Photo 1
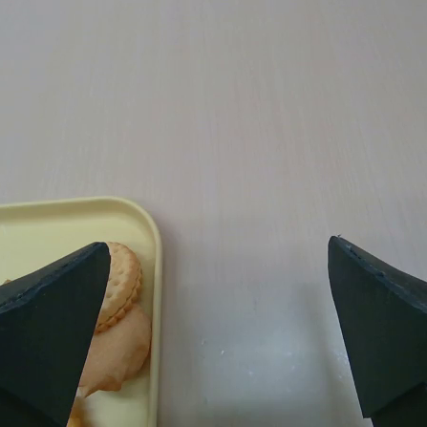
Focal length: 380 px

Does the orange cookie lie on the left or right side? Left.
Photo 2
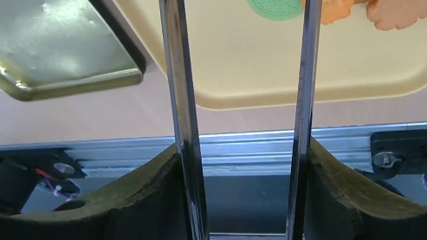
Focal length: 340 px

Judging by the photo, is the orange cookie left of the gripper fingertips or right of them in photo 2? Right.
